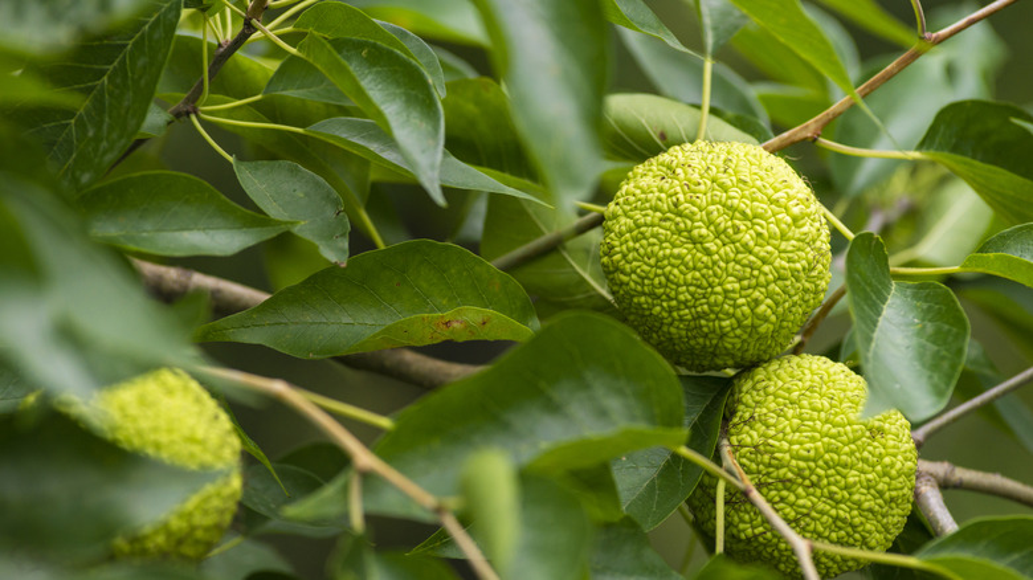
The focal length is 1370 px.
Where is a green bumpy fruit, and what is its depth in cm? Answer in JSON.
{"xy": [717, 253], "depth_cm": 60.6}
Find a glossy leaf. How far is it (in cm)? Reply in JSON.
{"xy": [387, 306], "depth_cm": 61.8}
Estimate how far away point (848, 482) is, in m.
0.596
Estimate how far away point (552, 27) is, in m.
0.466
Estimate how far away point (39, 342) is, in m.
0.417
